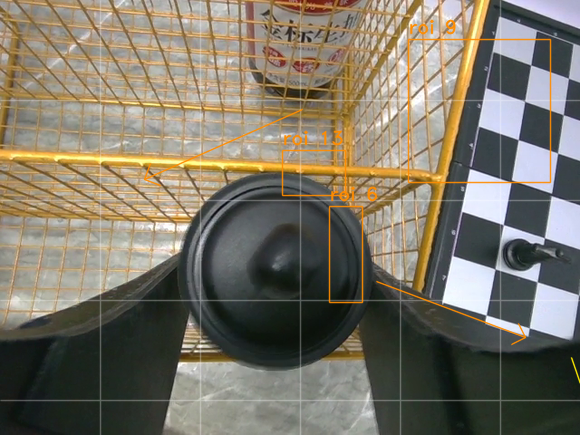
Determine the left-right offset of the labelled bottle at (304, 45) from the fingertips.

1.2 cm right

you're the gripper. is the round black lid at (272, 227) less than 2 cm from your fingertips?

No

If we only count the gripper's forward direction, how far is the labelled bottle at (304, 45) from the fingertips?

9.7 cm

